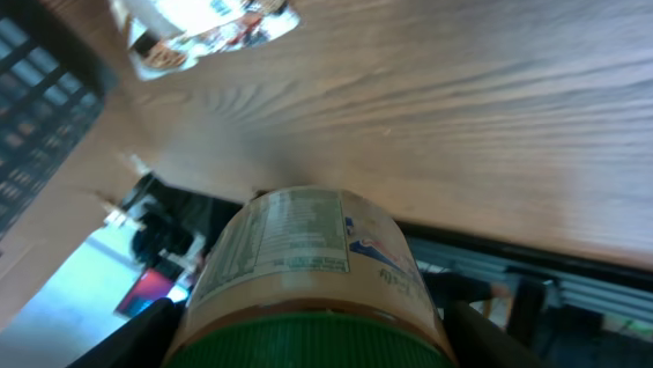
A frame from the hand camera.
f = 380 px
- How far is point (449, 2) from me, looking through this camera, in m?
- About 0.192m.
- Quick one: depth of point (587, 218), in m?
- Depth: 0.268m.
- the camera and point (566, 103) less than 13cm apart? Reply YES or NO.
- NO.
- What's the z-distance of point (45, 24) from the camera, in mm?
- 424mm or so.
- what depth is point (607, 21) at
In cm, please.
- Approximately 16.4cm.
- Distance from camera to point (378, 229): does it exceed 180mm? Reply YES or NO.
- NO.
